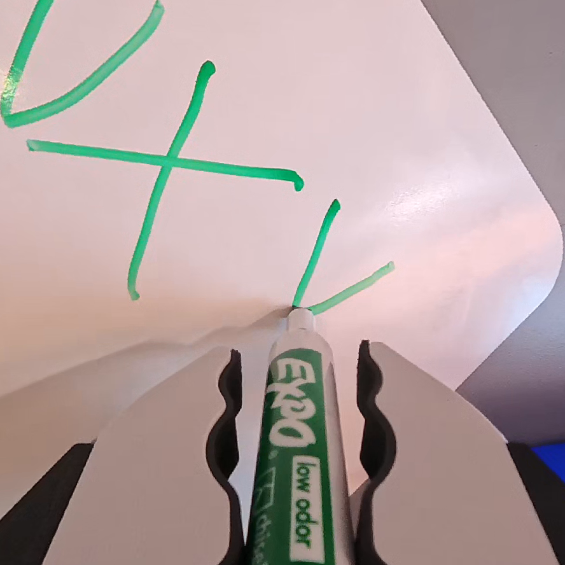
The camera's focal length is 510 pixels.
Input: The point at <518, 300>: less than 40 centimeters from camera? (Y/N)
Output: Y
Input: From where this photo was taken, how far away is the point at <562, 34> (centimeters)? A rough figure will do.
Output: Roughly 18 centimeters
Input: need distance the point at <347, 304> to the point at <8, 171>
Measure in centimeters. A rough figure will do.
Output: Roughly 10 centimeters
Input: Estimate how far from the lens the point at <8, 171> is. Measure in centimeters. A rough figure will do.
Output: Roughly 14 centimeters
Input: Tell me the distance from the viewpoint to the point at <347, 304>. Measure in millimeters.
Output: Roughly 167 millimeters
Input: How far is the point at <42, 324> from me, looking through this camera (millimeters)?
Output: Roughly 148 millimeters
